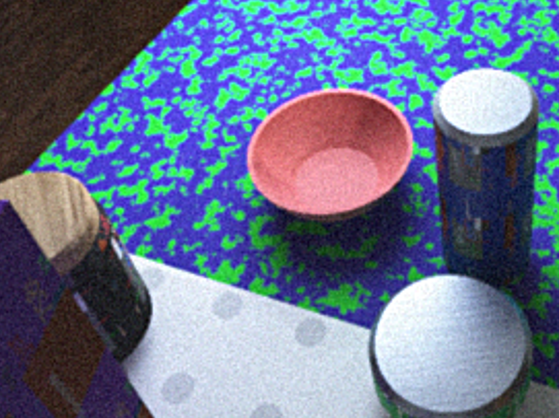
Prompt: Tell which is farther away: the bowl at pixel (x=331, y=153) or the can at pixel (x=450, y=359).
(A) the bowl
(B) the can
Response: A

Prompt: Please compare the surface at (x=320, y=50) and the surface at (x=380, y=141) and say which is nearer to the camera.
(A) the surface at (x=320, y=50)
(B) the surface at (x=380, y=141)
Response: B

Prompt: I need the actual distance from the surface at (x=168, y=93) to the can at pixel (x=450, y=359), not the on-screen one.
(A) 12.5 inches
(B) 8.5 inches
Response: A

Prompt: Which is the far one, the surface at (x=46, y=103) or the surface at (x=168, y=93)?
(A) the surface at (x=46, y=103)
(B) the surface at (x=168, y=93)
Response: A

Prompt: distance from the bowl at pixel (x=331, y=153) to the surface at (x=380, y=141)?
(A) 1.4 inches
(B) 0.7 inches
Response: A

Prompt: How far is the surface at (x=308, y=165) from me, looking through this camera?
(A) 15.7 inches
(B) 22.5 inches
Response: B

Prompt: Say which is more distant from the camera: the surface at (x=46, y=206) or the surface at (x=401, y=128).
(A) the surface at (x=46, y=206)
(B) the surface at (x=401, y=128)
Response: B

